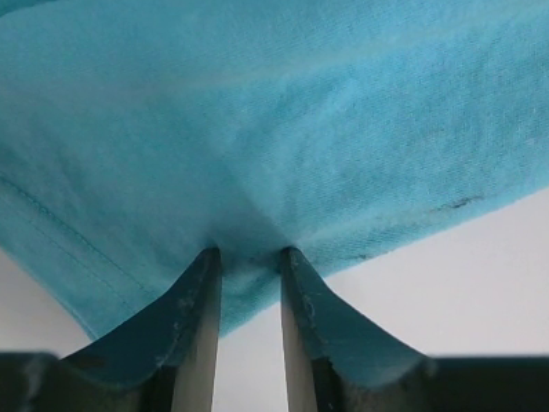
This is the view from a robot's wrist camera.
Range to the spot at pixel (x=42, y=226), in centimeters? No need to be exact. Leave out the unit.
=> 14
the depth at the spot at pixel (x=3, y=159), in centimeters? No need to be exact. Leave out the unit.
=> 13
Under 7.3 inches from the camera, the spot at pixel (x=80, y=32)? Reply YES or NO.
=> YES
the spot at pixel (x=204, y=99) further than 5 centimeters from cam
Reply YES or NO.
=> YES
